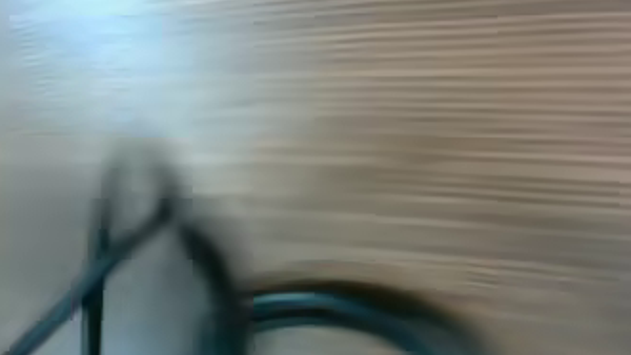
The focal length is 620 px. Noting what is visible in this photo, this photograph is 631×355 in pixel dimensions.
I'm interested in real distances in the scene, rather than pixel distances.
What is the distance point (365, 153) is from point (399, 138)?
0.011 meters

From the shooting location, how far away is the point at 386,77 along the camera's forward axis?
0.621ft

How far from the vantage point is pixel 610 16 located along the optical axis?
0.173 metres

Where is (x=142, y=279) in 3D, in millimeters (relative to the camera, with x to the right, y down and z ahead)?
(-65, 38, 223)

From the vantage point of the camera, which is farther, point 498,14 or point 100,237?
point 100,237

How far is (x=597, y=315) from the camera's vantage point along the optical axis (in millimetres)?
186

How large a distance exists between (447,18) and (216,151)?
8.2 centimetres

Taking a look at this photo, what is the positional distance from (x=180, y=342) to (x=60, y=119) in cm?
9.3

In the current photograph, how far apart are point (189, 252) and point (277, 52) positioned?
7.6 cm

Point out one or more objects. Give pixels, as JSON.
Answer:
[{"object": "cord", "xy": [214, 342]}]

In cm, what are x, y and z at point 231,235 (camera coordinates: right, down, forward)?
(-2.9, 2.0, 21.1)

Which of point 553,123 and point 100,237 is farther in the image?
point 100,237

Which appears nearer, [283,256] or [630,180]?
[630,180]

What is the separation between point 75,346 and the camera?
0.237 m

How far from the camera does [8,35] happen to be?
0.719 feet

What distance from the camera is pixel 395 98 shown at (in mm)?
190

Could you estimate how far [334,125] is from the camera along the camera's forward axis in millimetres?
195

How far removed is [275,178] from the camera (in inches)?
8.00
